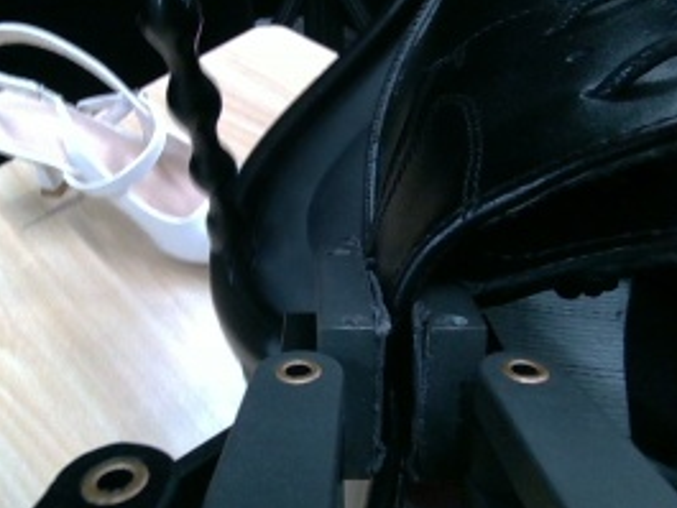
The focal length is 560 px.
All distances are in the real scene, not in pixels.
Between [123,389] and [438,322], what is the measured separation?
26.3 centimetres

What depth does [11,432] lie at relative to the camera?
0.28 metres

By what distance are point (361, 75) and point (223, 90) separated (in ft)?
0.94

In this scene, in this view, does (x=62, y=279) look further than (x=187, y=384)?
Yes

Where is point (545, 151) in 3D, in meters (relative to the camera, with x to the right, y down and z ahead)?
(0.033, -0.016, 0.088)

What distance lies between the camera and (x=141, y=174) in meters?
0.31

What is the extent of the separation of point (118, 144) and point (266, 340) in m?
0.21

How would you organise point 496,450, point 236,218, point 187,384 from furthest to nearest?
point 187,384, point 236,218, point 496,450

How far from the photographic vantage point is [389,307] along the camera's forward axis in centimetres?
8.8

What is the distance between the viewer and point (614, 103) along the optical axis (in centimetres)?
8.8

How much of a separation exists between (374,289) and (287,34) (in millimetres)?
469

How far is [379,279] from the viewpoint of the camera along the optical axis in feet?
0.32

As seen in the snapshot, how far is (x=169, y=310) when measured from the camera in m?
0.33

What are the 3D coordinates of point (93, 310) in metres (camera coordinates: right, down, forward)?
(-0.147, 0.034, 0.330)

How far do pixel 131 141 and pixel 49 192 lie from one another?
0.283 feet

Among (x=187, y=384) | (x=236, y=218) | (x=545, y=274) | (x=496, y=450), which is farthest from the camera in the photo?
(x=187, y=384)

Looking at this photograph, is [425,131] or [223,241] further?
[223,241]

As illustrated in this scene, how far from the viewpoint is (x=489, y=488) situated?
0.07m

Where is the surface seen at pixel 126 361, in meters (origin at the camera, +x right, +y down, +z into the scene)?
(-0.118, 0.060, 0.308)

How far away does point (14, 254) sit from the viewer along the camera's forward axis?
0.36 metres

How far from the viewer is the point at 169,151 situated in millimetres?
357

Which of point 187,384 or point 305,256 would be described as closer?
point 305,256
